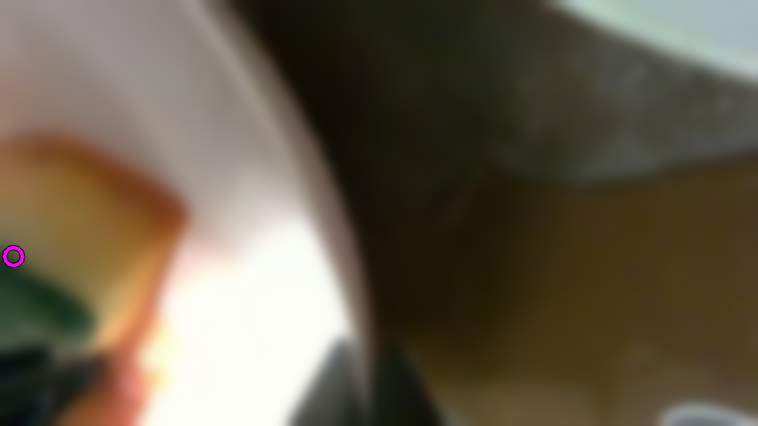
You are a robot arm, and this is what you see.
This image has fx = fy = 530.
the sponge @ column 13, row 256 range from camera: 0.091 m
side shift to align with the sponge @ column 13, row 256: 0.061 m left
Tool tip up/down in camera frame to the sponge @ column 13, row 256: Up
